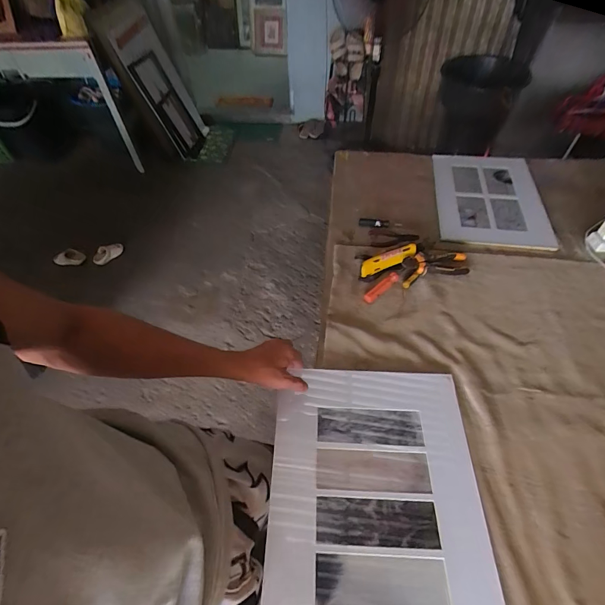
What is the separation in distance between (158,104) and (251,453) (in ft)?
8.551

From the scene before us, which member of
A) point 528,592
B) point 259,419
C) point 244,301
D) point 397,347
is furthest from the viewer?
point 244,301

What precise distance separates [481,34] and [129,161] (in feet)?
7.835

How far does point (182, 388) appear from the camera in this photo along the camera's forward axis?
1415 millimetres

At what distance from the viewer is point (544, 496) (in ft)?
1.574

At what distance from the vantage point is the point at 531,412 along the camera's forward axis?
1.809 feet

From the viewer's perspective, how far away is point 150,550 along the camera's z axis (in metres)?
0.262

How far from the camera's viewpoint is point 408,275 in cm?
70.6

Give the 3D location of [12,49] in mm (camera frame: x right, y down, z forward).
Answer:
(-1612, -1408, 1881)

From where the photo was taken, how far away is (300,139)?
8.581 feet

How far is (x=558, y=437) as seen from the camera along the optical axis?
0.528m

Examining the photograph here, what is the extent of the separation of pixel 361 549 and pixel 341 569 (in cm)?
3.8

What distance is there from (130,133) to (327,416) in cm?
258.9

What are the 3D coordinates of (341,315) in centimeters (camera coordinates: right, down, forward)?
(7.7, 2.5, 66.8)

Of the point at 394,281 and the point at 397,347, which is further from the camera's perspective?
the point at 394,281

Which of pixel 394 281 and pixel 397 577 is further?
pixel 394 281

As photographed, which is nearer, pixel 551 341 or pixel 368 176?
pixel 551 341

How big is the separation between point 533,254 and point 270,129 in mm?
2408

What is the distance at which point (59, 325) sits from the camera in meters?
0.334

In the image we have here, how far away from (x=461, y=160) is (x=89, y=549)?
3.589 feet

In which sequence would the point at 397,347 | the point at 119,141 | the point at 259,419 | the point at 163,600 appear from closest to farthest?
the point at 163,600 → the point at 397,347 → the point at 259,419 → the point at 119,141

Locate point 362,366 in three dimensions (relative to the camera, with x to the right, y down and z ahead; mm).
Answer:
(106, 112, 595)

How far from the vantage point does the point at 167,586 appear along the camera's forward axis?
29.3cm
